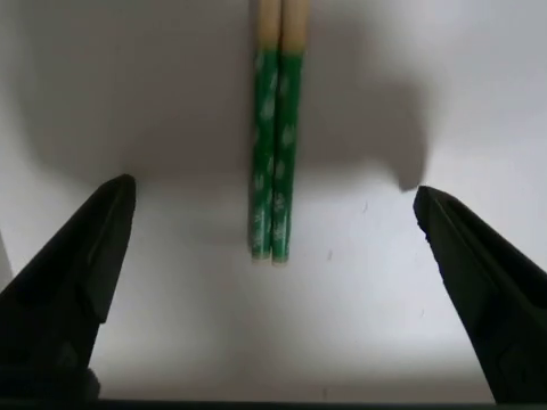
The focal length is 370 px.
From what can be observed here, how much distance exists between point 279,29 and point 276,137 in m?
0.032

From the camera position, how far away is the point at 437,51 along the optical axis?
0.118 metres

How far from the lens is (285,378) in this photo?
0.607ft

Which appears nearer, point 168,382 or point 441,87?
point 441,87

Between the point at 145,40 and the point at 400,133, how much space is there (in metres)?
0.087

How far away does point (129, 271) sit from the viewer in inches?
5.69

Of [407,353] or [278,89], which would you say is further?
[407,353]

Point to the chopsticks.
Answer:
[274, 171]

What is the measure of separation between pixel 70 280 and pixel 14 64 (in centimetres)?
7.3

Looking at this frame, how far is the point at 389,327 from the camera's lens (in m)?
0.174

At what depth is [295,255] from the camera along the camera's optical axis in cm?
14.9

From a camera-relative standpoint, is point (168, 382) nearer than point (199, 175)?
No

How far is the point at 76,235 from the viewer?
8.8 cm

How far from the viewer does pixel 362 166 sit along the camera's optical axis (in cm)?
13.4

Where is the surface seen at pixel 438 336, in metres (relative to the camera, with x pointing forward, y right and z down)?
(0.180, 0.078, 0.062)

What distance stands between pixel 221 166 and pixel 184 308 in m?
0.067

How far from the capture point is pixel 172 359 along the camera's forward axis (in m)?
0.171

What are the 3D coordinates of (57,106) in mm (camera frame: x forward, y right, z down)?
(113, -68, -31)
